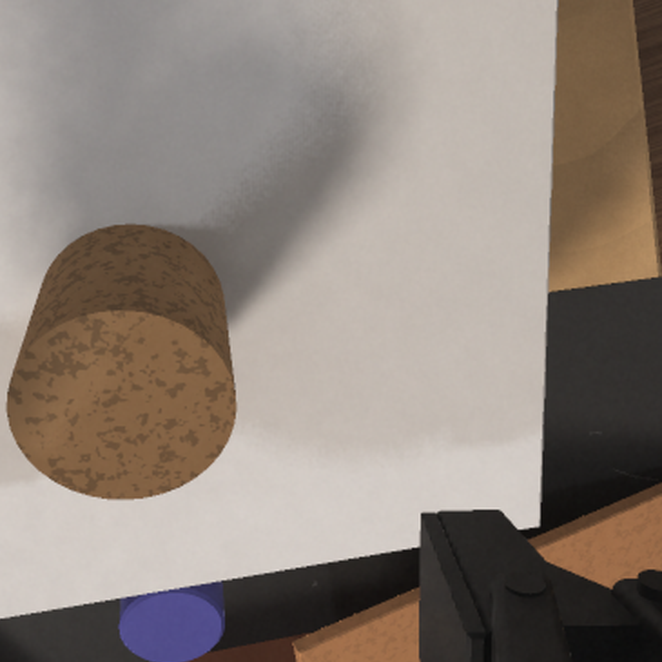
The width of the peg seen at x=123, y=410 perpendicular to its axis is 33mm.
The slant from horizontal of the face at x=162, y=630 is 0°.
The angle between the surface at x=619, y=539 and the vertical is 75°.
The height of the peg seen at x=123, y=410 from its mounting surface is 32mm.
